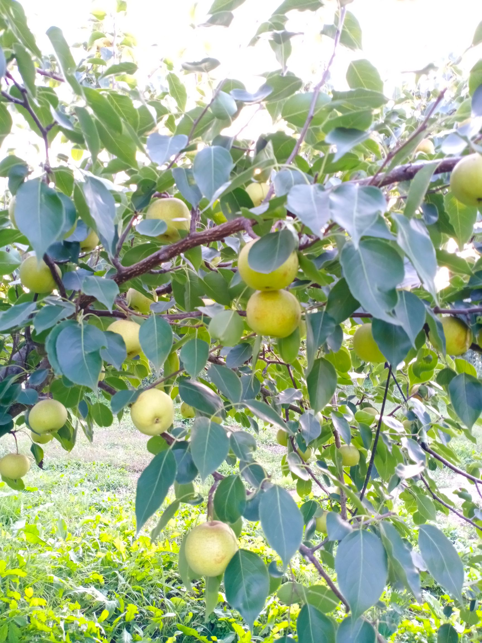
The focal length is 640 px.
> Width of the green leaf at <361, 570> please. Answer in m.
Around 0.050 m, I'd say.
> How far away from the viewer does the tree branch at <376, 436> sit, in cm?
It's about 84.9 cm away.
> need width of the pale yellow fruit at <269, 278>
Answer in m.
I'd say 0.054 m.
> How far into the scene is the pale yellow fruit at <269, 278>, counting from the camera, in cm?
The camera is 58.7 cm from the pale yellow fruit at <269, 278>.
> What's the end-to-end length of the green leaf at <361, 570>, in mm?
It comes to about 84 mm.
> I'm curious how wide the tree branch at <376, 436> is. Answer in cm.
Around 0.5 cm across.
